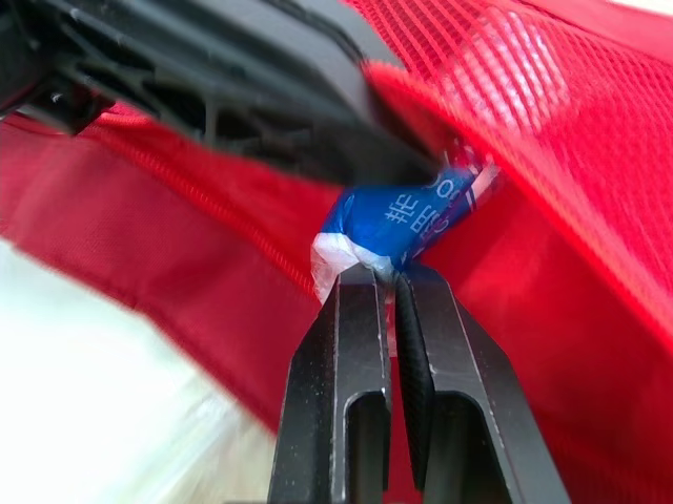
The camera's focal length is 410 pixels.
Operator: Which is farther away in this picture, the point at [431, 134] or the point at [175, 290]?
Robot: The point at [175, 290]
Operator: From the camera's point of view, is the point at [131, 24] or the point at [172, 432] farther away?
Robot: The point at [172, 432]
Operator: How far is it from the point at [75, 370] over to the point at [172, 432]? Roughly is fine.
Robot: 35 millimetres
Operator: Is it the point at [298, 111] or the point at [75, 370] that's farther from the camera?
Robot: The point at [75, 370]
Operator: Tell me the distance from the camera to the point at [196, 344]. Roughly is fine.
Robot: 116 millimetres
